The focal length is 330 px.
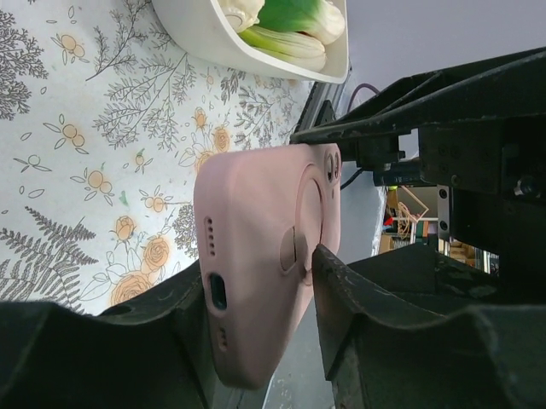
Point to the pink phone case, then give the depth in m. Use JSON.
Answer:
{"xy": [247, 204], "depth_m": 0.093}

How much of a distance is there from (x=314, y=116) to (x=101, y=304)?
47.0cm

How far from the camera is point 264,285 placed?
0.343 ft

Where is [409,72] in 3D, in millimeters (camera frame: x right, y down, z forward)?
(317, -319, 776)

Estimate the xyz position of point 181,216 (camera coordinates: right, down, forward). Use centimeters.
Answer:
(-8.9, 0.9, 31.7)

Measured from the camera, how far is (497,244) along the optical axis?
0.163 meters

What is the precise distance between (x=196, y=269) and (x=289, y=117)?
0.444m

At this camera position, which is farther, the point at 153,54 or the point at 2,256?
the point at 153,54

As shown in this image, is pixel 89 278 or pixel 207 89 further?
pixel 207 89

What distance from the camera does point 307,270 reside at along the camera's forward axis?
0.485 ft

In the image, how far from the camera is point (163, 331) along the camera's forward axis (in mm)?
60

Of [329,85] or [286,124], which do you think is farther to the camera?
[329,85]

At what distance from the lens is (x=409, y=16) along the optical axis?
68.3cm

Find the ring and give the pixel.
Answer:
[299, 247]

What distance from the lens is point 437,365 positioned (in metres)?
0.044

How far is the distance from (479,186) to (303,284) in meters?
0.100

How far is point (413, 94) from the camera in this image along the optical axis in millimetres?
158

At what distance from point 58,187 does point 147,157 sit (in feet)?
0.257

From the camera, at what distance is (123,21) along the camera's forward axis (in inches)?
10.35

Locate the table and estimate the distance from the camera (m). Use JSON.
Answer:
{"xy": [77, 170], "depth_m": 0.231}
